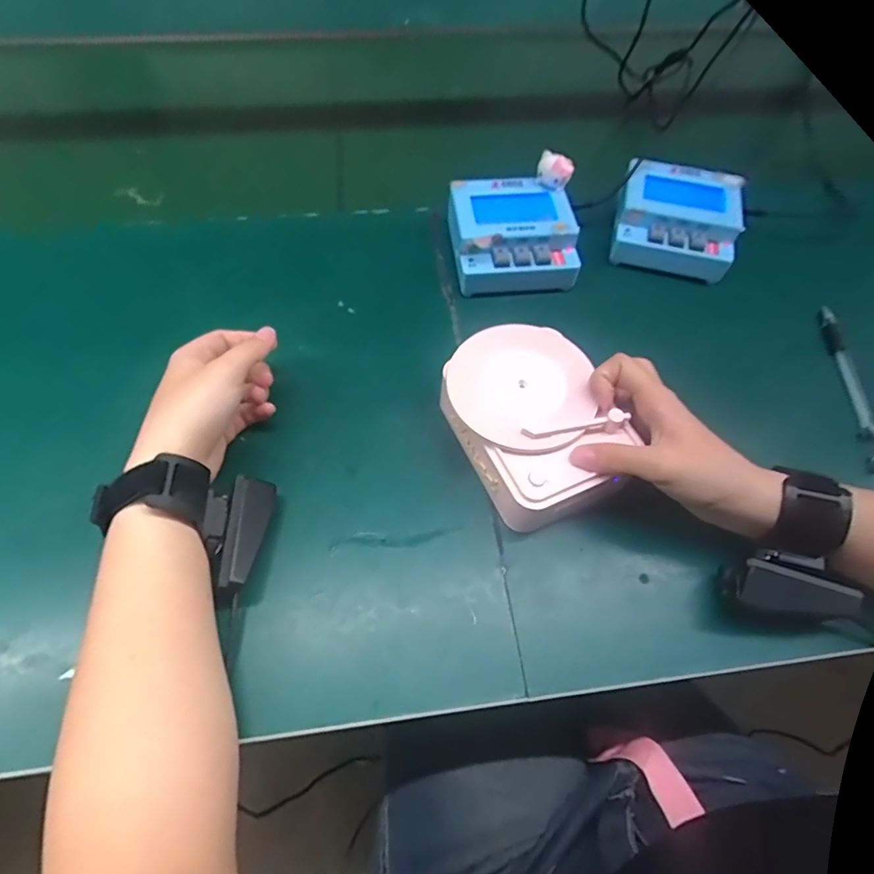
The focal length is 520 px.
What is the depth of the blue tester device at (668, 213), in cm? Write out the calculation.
Edges: (617, 204), (744, 229)
Real size ≈ 11.9 cm
Size in the image = √((744 - 617)² + (229 - 204)²) = 129 px
Distance = focal length × real size / size in the image = 520 × 11.9 / 129 = 48.0 cm
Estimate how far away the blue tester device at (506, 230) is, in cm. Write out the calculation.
Edges: (449, 233), (579, 233)
Real size ≈ 11.5 cm
Size in the image = 579 - 449 = 130 px
Distance = focal length × real size / size in the image = 520 × 11.5 / 130 = 46.0 cm
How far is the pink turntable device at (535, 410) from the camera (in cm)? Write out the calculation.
Edges: (485, 328), (585, 508)
Real size ≈ 14.1 cm
Size in the image = √((585 - 485)² + (508 - 328)²) = 206 px
Distance = focal length × real size / size in the image = 520 × 14.1 / 206 = 35.6 cm
